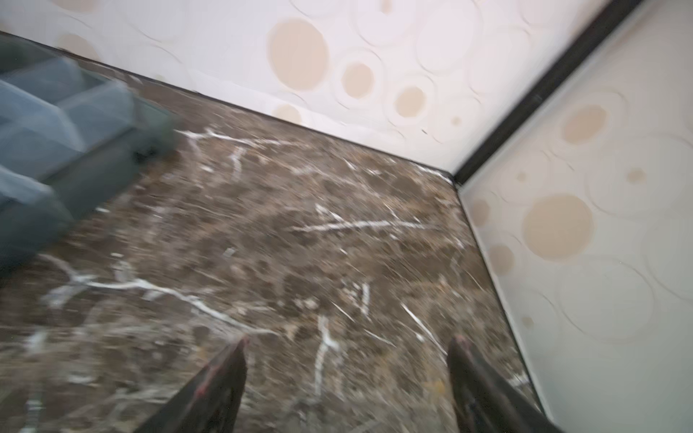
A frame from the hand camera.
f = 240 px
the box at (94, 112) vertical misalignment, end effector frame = Up: 6.2 centimetres
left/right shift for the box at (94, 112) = Left: 28.9 centimetres
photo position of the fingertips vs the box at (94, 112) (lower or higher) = Lower
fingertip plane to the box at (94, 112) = 23.0 centimetres
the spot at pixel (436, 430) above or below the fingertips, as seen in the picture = Below
